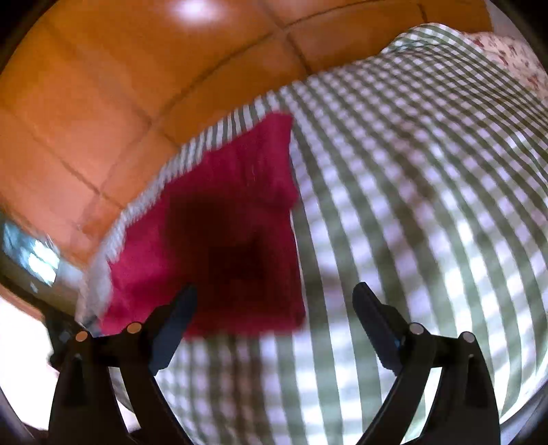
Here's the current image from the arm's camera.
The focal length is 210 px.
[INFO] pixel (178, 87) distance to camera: 39.0 cm.
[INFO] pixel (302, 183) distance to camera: 22.3 cm.
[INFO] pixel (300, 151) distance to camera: 25.3 cm.
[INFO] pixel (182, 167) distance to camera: 44.7 cm.
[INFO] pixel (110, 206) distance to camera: 66.3 cm.
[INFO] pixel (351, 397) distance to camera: 9.7 cm.
